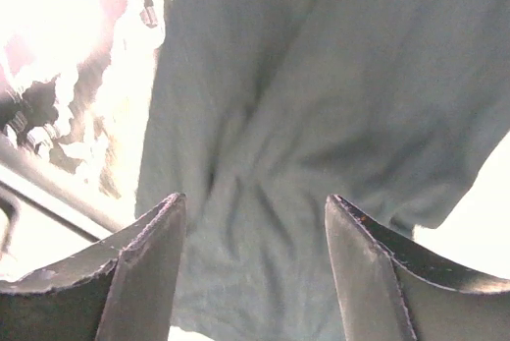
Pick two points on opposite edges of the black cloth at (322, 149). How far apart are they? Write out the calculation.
True size ≈ 23.4 cm
Opposite edges: (144, 149), (491, 149)
Size in the image = 491 - 144 = 347 px
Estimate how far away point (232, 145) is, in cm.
26.9
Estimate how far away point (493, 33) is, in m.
0.221
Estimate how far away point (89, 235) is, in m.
0.315
